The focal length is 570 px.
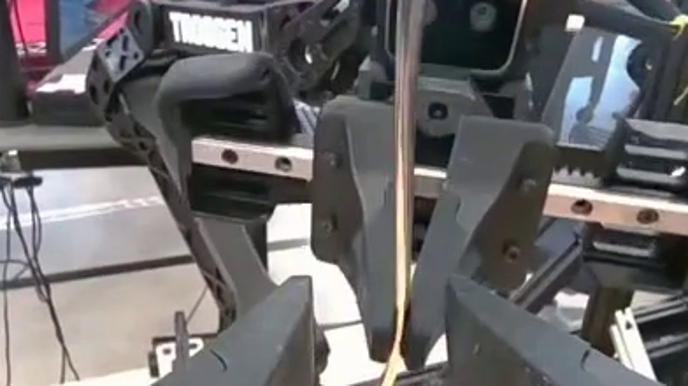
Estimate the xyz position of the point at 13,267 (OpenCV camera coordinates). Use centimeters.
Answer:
(-124.7, 28.1, 209.9)

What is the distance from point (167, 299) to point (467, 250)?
2.039 m

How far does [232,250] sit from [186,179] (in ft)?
0.851

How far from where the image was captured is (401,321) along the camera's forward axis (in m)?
0.128

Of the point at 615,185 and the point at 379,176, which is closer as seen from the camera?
the point at 379,176

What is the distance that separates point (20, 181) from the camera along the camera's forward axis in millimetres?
917

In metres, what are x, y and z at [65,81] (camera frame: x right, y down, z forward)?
(-0.430, -0.172, 0.869)

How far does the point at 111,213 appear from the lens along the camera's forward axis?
249.0 centimetres

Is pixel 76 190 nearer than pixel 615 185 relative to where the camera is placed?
No

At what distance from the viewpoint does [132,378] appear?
1.953 ft

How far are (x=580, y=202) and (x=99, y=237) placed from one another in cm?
241.4

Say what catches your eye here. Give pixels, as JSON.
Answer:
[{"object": "slim utensil", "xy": [404, 144]}]

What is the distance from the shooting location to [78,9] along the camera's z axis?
2.537ft

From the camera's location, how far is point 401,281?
130mm

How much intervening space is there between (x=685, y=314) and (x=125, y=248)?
80.65 inches

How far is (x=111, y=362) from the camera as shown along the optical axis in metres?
1.734

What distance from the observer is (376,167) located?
0.545 ft
